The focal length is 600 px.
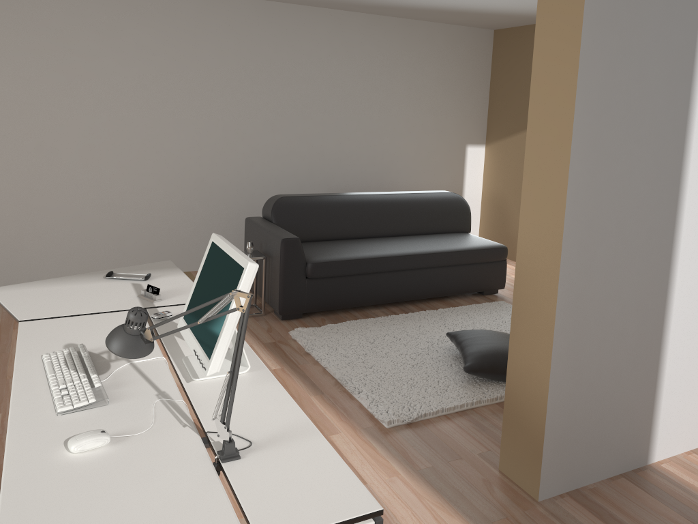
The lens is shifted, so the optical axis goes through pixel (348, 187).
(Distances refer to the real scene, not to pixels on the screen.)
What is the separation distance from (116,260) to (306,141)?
2.15 metres

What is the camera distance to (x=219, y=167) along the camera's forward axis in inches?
228

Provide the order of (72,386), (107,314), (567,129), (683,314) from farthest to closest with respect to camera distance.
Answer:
(683,314) → (107,314) → (567,129) → (72,386)

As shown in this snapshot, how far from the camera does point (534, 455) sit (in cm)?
257

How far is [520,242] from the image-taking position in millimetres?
2624

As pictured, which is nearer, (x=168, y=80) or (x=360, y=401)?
(x=360, y=401)

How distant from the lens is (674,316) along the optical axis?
281cm

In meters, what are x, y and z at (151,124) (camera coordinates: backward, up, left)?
(-5.46, 0.58, 1.80)

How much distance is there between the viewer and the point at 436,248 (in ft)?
16.9

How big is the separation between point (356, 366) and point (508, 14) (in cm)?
391

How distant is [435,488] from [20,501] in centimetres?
178

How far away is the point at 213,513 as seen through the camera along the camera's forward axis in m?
1.36

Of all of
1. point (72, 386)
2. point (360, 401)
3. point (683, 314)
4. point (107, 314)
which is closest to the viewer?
point (72, 386)

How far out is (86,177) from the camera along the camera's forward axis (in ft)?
17.3

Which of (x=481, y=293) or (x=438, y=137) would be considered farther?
(x=438, y=137)

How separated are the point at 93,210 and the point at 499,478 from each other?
4.11 metres

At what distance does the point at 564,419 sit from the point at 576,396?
11cm

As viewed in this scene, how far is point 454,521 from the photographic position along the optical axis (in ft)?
7.89

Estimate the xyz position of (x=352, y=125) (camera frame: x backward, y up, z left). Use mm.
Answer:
(-6383, 665, -33)

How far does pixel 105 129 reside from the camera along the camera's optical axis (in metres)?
5.30

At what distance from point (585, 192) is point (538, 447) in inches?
43.5

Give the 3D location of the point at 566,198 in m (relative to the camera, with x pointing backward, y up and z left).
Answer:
(-2.39, -0.04, -0.87)

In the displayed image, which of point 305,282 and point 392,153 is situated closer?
point 305,282
